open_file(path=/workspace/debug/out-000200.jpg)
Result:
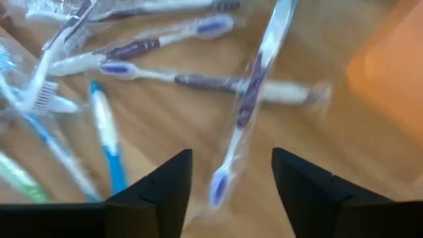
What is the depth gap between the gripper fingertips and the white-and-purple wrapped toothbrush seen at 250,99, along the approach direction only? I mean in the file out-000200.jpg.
7.7 cm

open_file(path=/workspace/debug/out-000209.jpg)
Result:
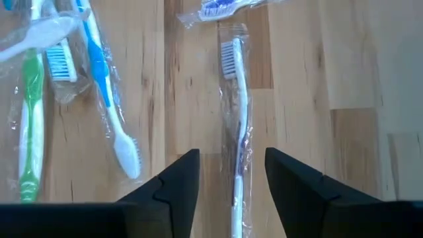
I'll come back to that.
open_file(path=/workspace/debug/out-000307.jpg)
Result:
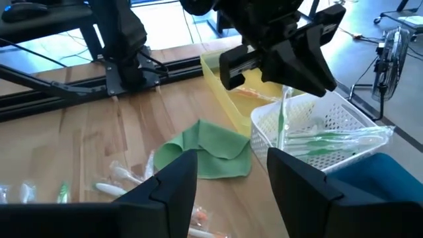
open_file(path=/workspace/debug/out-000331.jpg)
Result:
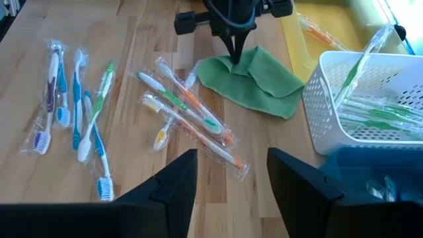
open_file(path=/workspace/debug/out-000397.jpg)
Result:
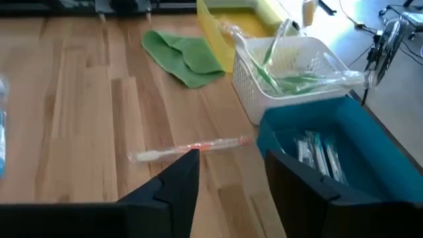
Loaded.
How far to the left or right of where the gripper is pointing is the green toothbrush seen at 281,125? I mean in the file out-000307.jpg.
Right by 10.8 cm

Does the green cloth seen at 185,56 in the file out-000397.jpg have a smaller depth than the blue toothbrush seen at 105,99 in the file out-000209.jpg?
No

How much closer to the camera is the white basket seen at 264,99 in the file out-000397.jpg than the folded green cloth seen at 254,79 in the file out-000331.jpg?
5.7 cm

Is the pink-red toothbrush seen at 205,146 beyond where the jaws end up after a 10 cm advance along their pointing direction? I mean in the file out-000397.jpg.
Yes

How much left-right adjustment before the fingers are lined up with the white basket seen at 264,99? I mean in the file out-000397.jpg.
Right by 6.3 cm

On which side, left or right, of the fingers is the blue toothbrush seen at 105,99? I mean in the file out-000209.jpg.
Left

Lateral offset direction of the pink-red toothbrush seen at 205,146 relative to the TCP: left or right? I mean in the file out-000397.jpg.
Left

